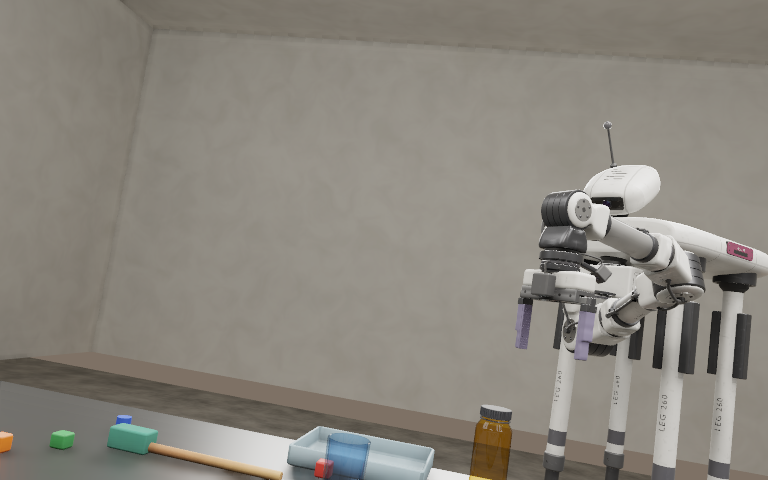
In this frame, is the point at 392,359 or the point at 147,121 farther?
the point at 147,121

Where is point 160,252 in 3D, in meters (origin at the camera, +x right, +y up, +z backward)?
(-2.758, -0.154, -7.315)

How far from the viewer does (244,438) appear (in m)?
1.157

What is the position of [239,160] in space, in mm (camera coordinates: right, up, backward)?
(-1773, 975, -7272)

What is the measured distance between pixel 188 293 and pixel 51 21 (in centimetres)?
326.2

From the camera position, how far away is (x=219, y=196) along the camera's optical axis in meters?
7.262

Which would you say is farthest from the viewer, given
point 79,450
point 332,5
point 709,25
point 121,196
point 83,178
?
point 121,196

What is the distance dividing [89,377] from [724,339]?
5.729m

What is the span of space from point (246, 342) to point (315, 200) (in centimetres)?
185.7

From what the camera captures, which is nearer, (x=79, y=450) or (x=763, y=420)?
(x=79, y=450)

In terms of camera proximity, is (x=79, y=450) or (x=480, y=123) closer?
(x=79, y=450)

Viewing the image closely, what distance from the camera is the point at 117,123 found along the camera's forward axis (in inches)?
286.25

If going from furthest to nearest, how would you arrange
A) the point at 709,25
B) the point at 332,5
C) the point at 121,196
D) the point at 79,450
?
the point at 121,196
the point at 332,5
the point at 709,25
the point at 79,450

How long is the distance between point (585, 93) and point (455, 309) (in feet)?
9.206

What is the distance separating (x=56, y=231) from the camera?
6.506m

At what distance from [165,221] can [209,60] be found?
83.21 inches

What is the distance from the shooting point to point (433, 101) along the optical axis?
691.2 cm

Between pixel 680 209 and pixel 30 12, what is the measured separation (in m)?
6.885

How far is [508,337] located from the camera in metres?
6.428

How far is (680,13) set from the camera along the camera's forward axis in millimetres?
5553

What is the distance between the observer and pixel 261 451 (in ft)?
3.561

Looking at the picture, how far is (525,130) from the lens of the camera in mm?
6672

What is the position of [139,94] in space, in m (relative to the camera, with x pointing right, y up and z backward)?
(-3.142, 1.870, -7.618)
